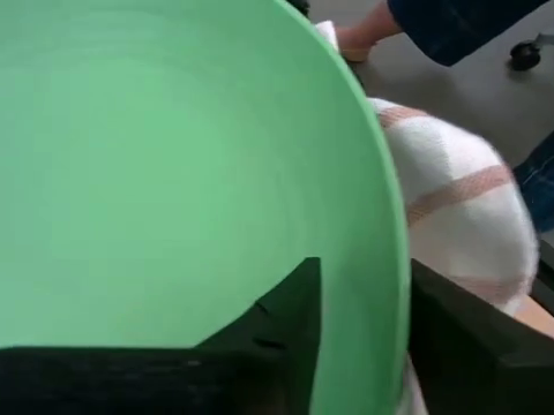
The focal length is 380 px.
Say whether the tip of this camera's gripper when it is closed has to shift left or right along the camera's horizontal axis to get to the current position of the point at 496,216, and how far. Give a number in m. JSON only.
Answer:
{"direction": "right", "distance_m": 0.040}

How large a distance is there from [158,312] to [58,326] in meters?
0.04

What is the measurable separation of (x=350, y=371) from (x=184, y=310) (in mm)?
72

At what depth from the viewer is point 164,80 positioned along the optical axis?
163 mm

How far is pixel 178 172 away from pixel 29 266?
7.6cm

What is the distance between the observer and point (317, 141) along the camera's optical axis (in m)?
0.12

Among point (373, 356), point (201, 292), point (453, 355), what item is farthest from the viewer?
point (201, 292)

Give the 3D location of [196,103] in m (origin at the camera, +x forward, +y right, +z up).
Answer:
(0.158, -0.033, 0.043)

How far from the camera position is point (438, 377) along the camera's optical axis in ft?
0.23

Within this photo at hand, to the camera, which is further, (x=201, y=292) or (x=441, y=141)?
(x=201, y=292)

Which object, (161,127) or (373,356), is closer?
(373,356)

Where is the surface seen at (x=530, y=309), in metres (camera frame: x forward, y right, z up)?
(0.120, 0.087, -0.035)

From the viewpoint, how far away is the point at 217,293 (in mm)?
144

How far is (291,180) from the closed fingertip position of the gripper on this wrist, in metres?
0.04

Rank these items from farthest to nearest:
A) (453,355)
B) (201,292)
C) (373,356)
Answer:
(201,292) → (373,356) → (453,355)

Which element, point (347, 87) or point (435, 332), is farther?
point (347, 87)

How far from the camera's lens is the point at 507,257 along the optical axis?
9.7cm

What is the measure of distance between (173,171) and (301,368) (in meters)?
0.11

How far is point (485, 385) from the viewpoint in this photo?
0.05 m

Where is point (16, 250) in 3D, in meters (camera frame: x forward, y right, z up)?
(0.171, -0.111, -0.019)

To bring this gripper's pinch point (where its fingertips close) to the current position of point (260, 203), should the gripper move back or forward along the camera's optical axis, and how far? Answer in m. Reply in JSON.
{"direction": "forward", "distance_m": 0.036}

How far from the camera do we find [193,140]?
0.522ft

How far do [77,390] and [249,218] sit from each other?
109 mm

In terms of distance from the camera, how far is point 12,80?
178 mm

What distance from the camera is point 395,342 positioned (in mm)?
80

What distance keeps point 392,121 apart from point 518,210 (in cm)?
4.5

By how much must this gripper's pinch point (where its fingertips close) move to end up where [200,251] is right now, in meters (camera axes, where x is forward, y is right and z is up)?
(0.043, -0.051, 0.003)
